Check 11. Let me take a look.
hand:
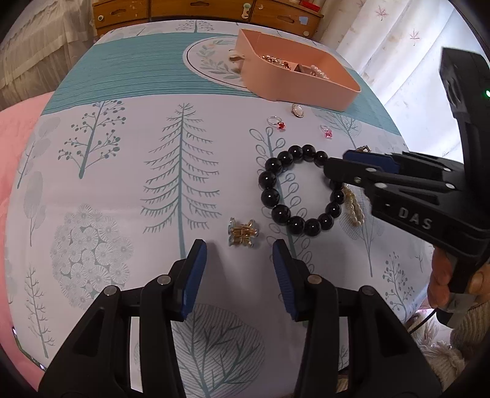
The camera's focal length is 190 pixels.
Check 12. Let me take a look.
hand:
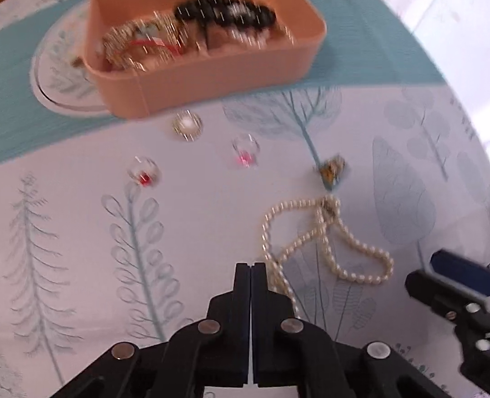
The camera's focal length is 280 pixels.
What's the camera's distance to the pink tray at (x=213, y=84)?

17.7 cm from the camera.

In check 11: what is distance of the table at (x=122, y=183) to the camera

It's about 13.5 cm away.

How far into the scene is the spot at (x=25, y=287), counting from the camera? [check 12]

Its depth is about 14.2 cm.

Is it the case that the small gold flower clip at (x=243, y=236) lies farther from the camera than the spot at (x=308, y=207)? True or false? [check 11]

false

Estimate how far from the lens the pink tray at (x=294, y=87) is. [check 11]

19.1 cm.

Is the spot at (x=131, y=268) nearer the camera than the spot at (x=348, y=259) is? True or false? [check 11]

true

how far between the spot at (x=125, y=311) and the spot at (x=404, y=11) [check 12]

Approximately 57.9 cm.

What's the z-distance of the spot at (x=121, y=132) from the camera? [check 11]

Around 15.2 cm.

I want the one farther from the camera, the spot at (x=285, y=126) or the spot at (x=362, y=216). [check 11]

The spot at (x=285, y=126) is further.

